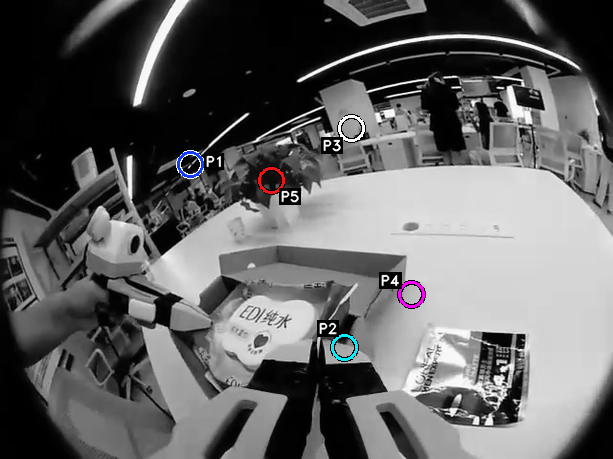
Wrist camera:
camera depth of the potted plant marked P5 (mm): 609
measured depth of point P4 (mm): 284
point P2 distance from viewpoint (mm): 95
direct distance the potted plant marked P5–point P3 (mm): 5211
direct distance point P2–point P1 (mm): 6767
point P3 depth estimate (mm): 4758
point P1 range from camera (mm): 5034
